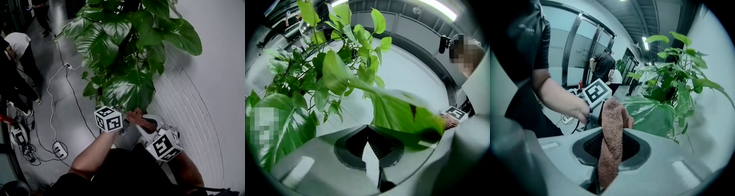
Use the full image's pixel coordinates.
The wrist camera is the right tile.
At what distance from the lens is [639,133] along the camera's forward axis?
0.233ft

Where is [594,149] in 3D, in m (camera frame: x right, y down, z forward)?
(-0.027, 0.076, 0.066)

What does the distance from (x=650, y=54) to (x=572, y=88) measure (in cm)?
485.7

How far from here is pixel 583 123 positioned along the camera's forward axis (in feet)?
0.50

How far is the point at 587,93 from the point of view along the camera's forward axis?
144 millimetres

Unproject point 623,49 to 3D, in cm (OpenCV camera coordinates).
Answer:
(54.7, -253.9, 246.1)

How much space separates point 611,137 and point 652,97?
16.32 inches

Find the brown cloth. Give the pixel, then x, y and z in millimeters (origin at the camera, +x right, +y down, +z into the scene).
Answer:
(612, 130), at (-1, 50, 80)

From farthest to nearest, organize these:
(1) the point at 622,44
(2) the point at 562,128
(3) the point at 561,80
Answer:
(1) the point at 622,44
(3) the point at 561,80
(2) the point at 562,128

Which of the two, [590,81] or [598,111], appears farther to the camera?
[590,81]

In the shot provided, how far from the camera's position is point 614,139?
7.6cm

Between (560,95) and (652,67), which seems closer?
(560,95)

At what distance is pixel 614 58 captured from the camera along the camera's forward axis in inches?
96.78

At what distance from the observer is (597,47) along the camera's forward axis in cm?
164.1

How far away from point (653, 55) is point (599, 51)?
346.6 cm

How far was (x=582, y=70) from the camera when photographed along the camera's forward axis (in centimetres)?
179.6

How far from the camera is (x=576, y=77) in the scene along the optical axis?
1.77m

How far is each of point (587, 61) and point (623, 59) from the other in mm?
2040
